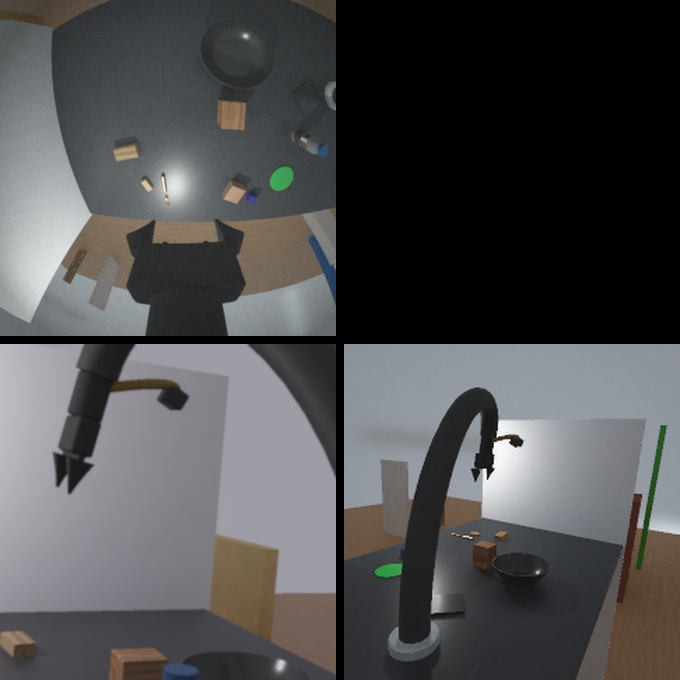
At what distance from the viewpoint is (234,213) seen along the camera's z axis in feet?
1.591

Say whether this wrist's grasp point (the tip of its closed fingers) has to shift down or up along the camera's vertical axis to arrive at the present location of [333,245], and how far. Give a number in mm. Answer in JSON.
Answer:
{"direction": "down", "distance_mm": 639}

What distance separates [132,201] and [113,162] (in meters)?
0.156

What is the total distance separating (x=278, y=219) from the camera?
143.4 cm

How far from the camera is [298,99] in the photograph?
0.907 ft

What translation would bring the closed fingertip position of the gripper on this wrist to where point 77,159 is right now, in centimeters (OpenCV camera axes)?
(-33.8, -9.0, 31.8)

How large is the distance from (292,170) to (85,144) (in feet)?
2.190

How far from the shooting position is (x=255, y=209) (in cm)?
46.5

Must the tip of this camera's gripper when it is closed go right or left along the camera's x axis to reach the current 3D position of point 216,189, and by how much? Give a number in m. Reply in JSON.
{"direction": "right", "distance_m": 0.127}

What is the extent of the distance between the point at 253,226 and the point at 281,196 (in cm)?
139.1

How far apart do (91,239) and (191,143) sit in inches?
103.01

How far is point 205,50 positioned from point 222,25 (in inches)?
3.13

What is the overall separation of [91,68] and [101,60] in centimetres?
4.1

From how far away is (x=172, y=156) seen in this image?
0.425 m

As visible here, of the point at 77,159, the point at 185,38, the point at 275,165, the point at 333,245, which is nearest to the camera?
the point at 185,38

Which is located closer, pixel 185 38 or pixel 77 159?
pixel 185 38

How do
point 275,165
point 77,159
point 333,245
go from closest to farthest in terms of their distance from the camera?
point 275,165
point 77,159
point 333,245

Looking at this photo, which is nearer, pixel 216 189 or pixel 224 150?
pixel 224 150

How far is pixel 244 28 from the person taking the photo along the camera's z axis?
21.3 cm

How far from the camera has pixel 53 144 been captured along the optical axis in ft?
1.383

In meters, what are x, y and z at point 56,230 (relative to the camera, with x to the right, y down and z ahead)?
(-0.386, 0.209, 0.410)

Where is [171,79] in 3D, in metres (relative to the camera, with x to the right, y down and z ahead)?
(0.006, -0.213, 0.331)

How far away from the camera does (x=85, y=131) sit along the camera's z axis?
43.3 centimetres

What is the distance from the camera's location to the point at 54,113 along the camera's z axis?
41.1 cm

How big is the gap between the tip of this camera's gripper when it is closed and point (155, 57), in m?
0.361

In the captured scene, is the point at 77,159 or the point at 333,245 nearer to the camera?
the point at 77,159

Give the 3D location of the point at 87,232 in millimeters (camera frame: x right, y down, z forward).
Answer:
(-1313, 1023, 2125)
